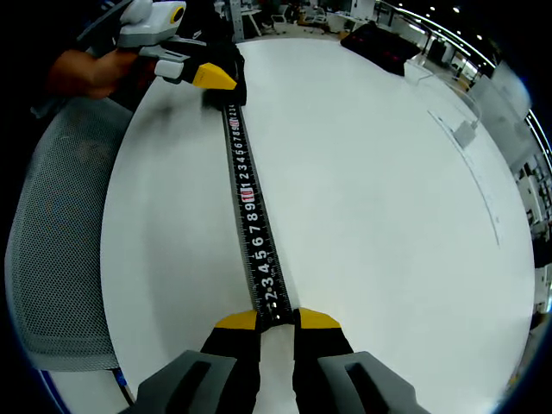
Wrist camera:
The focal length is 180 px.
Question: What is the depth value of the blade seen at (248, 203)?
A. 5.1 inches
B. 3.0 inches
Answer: A

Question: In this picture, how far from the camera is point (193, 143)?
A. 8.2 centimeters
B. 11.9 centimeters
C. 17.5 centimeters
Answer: C

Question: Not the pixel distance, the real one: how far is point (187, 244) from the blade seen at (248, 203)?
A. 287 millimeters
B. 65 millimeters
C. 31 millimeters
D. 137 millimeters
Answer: B

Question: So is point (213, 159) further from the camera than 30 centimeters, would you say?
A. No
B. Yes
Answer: A

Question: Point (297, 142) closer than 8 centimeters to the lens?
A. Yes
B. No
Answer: B

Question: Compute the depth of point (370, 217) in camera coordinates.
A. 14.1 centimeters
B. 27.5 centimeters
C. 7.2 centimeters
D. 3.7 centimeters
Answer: A

